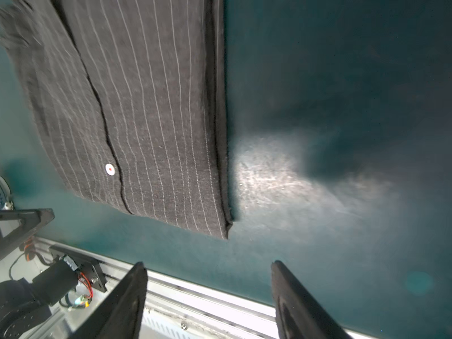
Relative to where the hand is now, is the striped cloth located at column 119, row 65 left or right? left
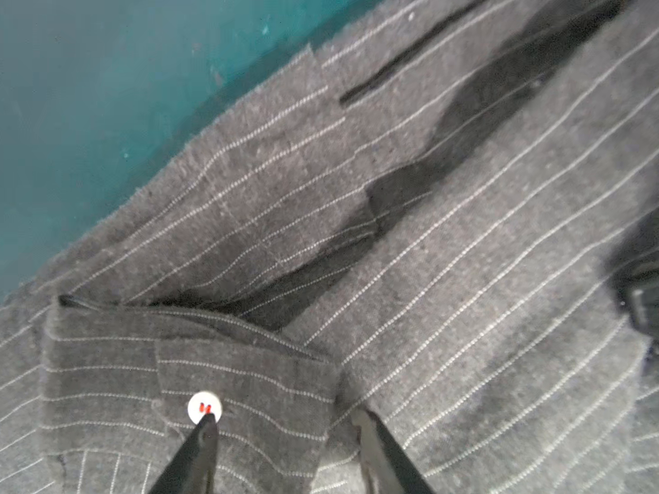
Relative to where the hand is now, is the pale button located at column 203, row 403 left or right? left
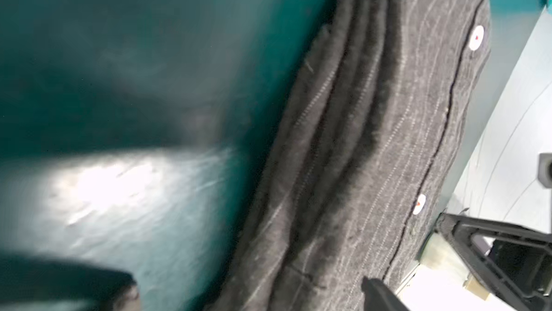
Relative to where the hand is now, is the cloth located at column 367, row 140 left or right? right
